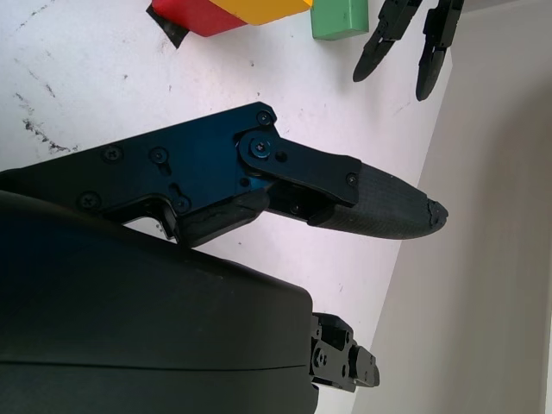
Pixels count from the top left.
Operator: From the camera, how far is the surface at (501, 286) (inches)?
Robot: 33.1in
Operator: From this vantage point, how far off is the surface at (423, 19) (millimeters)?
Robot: 690mm
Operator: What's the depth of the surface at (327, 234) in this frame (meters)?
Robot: 0.446m
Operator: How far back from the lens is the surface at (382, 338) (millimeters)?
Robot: 906mm
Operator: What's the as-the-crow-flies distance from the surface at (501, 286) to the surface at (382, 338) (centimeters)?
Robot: 32.6cm
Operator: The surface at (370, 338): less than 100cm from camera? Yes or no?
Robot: yes
